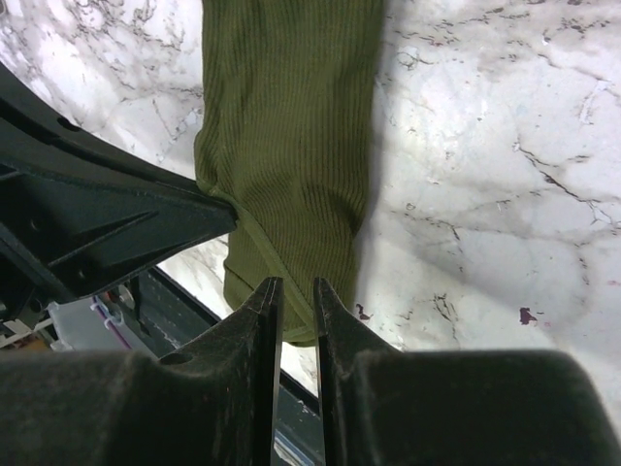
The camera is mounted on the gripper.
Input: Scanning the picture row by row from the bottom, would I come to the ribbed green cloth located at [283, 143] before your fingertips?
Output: No.
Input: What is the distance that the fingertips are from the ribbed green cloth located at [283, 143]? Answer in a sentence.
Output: The fingertips are 2.4 inches from the ribbed green cloth.
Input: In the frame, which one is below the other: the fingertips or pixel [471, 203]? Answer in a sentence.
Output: The fingertips appear below pixel [471, 203] in the frame.
